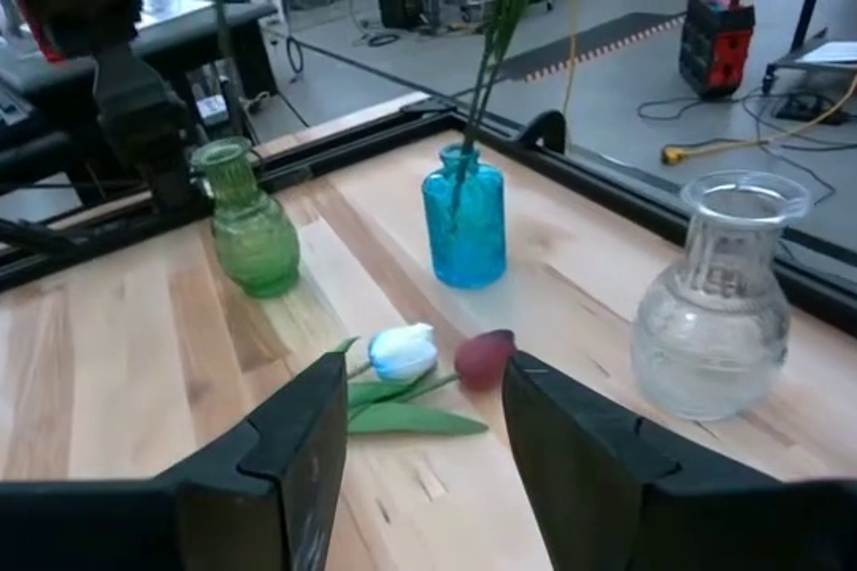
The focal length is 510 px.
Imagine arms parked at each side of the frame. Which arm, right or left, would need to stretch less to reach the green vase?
Left.
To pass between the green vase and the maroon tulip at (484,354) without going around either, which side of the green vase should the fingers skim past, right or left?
Right.
